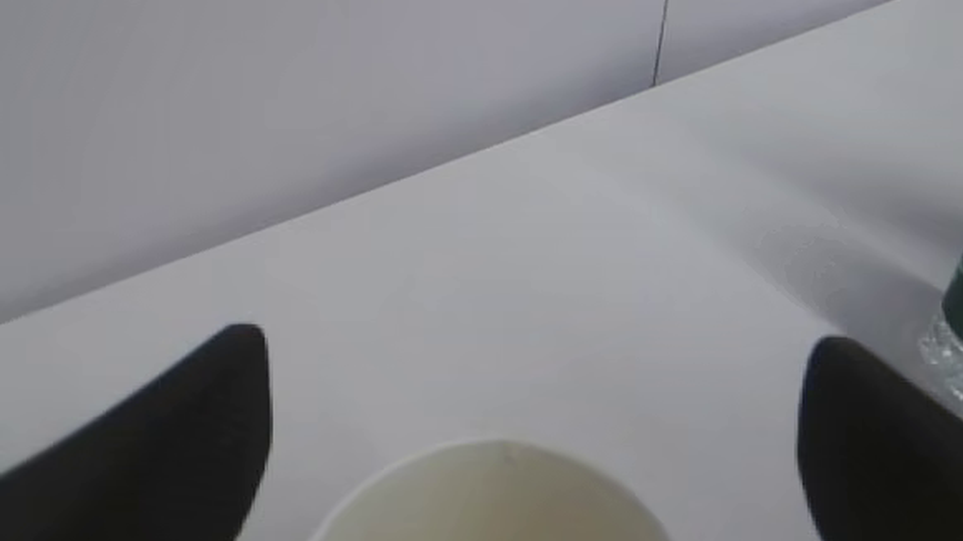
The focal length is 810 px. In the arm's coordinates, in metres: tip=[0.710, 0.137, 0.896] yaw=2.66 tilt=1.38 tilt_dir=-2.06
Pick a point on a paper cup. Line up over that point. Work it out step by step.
Paper cup: at (483, 508)
Spot straight below the gripper: below the image
Error right in the image ≈ -0.009 m
Error up in the image ≈ 0.015 m
Image right, in the arm's axes = (cos(yaw), sin(yaw)) = (cos(2.66), sin(2.66)) = (-0.886, 0.463)
Image up, in the arm's axes = (-sin(yaw), cos(yaw)) = (-0.463, -0.886)
Move = error right × image right + error up × image up = -0.009 × (-0.886, 0.463) + 0.015 × (-0.463, -0.886) = (0.001, -0.017) m
New position = tip + move = (0.710, 0.137) + (0.001, -0.017) = (0.711, 0.120) m
Length of the move = √(0.001² + (-0.017)²) = 0.017 m
Lined up to begin with (within 0.02 m)? 0.017 < 0.02, so yes
